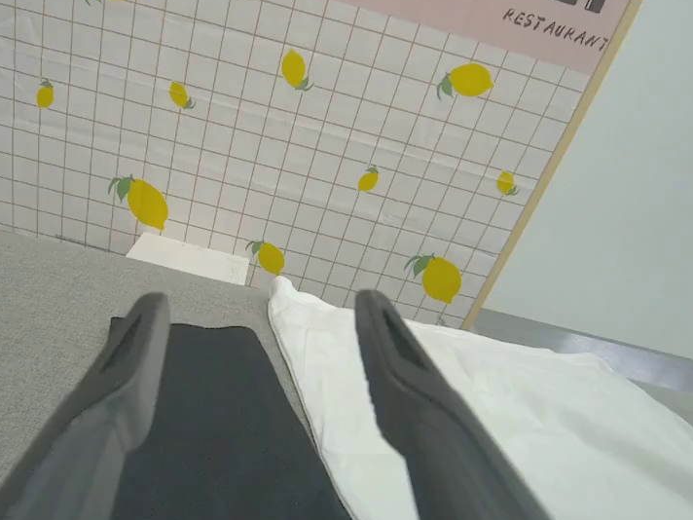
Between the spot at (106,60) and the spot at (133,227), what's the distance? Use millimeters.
That's roughly 310 millimeters.
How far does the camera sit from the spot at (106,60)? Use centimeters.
Depth: 75.9 centimeters.
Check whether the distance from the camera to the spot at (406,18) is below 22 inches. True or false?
False
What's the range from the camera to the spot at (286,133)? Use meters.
The depth is 0.854 meters.
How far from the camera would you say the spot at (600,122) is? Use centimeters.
109.7 centimeters or so.
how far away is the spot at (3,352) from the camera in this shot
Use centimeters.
Approximately 25.5 centimeters.
